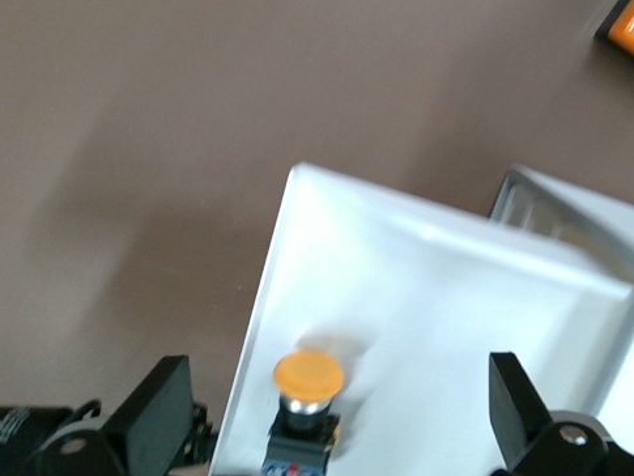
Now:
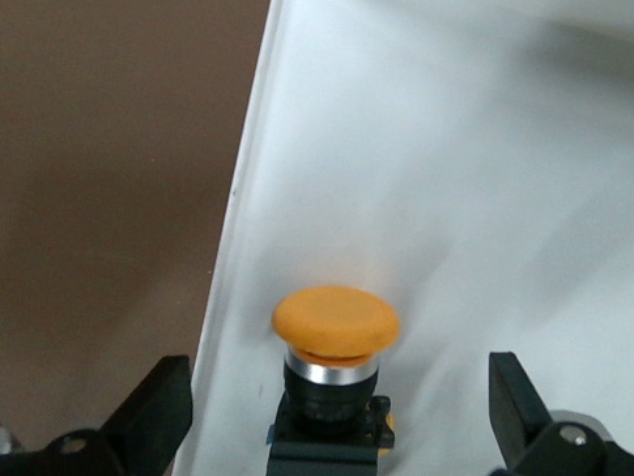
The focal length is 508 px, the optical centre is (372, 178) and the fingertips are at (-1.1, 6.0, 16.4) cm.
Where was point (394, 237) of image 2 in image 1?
[347, 329]
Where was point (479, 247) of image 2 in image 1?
[396, 339]
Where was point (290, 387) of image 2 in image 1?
[281, 409]
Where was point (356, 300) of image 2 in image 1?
[320, 365]
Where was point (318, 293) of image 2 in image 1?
[300, 359]
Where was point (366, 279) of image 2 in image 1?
[329, 350]
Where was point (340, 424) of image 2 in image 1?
[307, 431]
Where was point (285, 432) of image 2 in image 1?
[277, 431]
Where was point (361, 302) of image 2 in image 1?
[323, 367]
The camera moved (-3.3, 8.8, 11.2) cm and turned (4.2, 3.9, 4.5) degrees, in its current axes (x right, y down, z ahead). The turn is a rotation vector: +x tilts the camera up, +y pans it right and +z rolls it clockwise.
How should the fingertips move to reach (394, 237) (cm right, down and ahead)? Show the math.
Match in image 1: (347, 329)
Lens distortion: small
Corrected for the turn = (347, 329) rotated by (-4.2, -3.9, -4.5) degrees = (325, 374)
Shift in y = 374 - 237 = 137 px
Pixels from centre = 374 - 178 = 196 px
Depth = (focal length * move down - pixels from centre * move ahead) / shift = (508 * 8.8 - 196 * 11.2) / 137 = (4470.4 - 2195.2) / 137 = 2275.2 / 137 = 16.6 cm
Right of the camera = (x - centre x) * depth / focal length = (394 - 372) * 16.6 / 508 = 0.7 cm
Down from the camera = (y - centre y) * depth / focal length = (237 - 178) * 16.6 / 508 = 1.9 cm
Offset = (right, down, depth) - fingertips = (0.7, 1.9, 16.6) - (-1.1, 6.0, 16.4) = (1.8, -4.1, 0.2) cm
Is that point where the fingertips would close? no
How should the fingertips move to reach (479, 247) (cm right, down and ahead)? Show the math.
Match in image 1: (396, 339)
Lens distortion: small
Corrected for the turn = (396, 339) rotated by (-4.2, -3.9, -4.5) degrees = (376, 380)
Shift in y = 380 - 247 = 133 px
Pixels from centre = 380 - 178 = 202 px
Depth = (focal length * move down - pixels from centre * move ahead) / shift = (508 * 8.8 - 202 * 11.2) / 133 = (4470.4 - 2262.4) / 133 = 2208 / 133 = 16.6 cm
Right of the camera = (x - centre x) * depth / focal length = (479 - 372) * 16.6 / 508 = 3.5 cm
Down from the camera = (y - centre y) * depth / focal length = (247 - 178) * 16.6 / 508 = 2.3 cm
Offset = (right, down, depth) - fingertips = (3.5, 2.3, 16.6) - (-1.1, 6.0, 16.4) = (4.6, -3.7, 0.2) cm
Is that point where the fingertips would close? no
